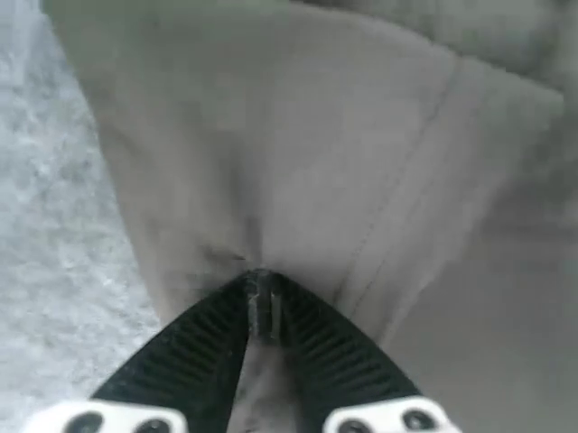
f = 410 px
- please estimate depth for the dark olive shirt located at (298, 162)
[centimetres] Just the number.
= 11.0
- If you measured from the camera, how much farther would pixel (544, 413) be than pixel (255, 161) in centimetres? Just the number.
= 4.3
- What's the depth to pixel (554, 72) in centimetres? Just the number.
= 9.9
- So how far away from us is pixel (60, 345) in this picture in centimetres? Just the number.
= 14.5
